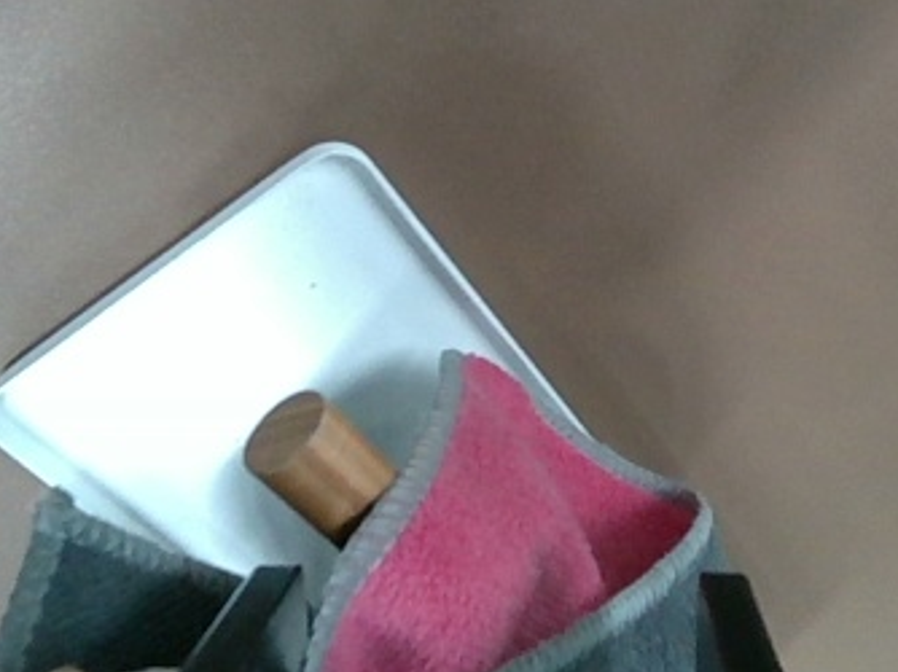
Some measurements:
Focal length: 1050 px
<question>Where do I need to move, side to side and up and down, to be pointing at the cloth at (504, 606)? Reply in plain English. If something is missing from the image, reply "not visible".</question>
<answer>Slide 0.000 meters right and 0.007 meters up.</answer>
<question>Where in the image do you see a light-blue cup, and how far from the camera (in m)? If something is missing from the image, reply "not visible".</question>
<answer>not visible</answer>
